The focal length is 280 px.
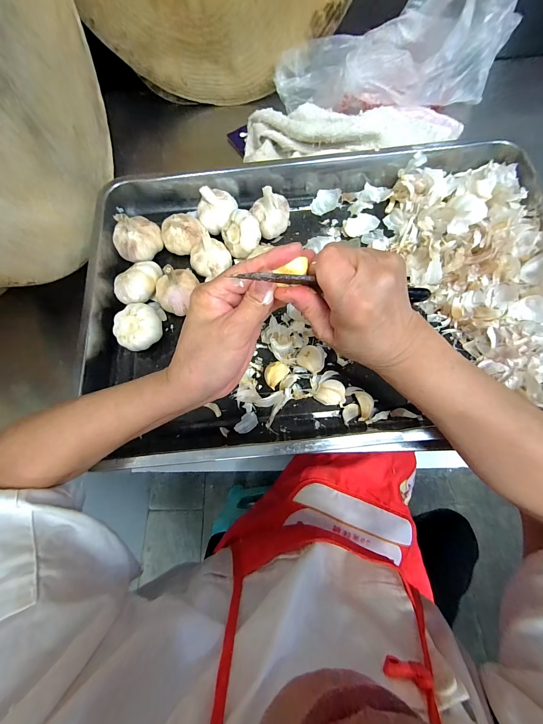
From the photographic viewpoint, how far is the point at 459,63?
37.8cm

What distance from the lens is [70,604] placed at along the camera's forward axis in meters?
0.177

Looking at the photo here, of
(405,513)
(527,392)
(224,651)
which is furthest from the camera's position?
(405,513)

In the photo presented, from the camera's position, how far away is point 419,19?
373 millimetres

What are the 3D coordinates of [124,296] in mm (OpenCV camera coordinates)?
(-183, -82, 346)

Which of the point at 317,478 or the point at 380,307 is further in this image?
the point at 317,478

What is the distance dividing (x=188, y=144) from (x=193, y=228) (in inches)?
14.36

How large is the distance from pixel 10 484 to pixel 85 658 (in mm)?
137

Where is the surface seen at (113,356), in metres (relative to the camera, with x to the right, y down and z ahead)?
(-0.200, -0.007, 0.352)

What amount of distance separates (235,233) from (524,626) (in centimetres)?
45.1

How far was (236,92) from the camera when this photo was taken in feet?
1.594

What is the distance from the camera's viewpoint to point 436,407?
8.92 inches

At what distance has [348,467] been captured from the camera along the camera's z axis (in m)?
0.440

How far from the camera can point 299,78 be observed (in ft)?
1.435

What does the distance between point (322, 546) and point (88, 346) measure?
0.334m

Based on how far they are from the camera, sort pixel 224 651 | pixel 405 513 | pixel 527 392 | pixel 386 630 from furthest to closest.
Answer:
pixel 405 513 → pixel 527 392 → pixel 386 630 → pixel 224 651

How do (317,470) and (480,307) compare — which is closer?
(480,307)

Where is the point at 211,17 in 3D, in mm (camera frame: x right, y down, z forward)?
(-87, -499, 402)

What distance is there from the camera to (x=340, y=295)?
18.6 cm

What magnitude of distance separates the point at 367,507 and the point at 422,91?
1.972 feet

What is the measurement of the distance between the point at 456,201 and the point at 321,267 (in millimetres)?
312

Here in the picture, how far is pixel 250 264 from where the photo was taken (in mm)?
199

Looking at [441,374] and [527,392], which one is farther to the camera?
[527,392]
